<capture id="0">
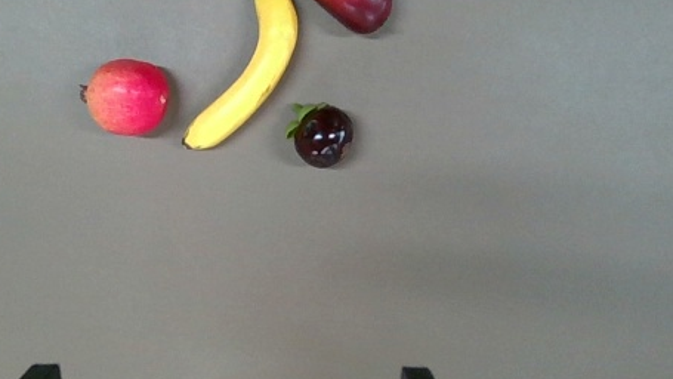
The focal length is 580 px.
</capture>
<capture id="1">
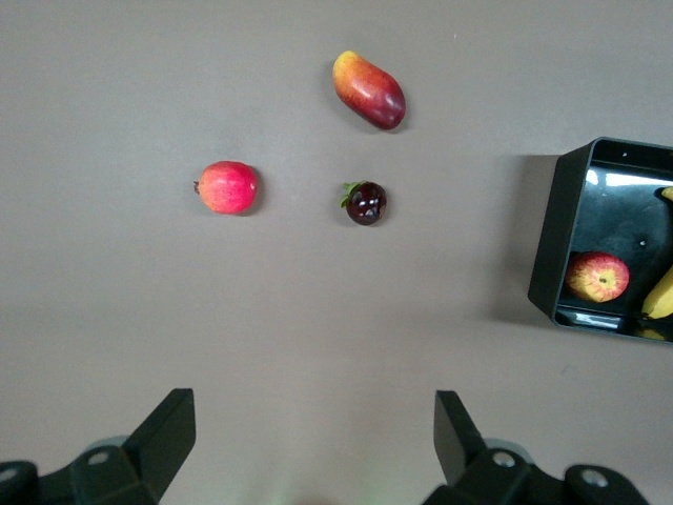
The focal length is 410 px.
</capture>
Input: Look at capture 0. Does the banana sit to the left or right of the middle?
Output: left
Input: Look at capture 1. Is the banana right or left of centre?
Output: right
